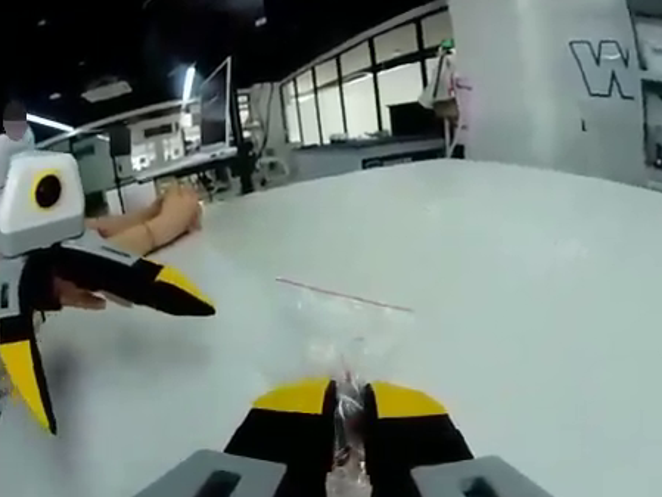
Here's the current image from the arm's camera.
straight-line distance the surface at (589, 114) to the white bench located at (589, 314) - 226.0 cm
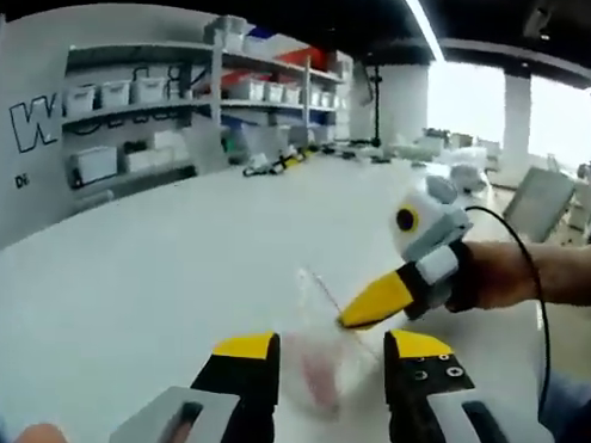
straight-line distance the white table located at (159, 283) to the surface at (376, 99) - 196.9 cm
